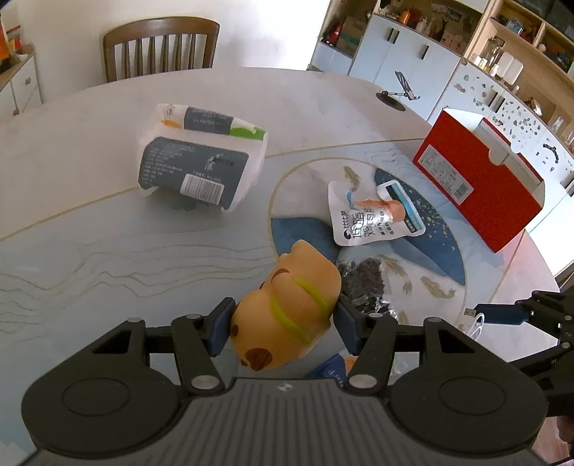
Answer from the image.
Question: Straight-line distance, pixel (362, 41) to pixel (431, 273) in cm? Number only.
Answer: 265.6

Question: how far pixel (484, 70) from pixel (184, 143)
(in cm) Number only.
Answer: 234.7

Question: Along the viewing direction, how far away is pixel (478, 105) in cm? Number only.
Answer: 140.6

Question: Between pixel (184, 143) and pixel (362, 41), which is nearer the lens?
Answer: pixel (184, 143)

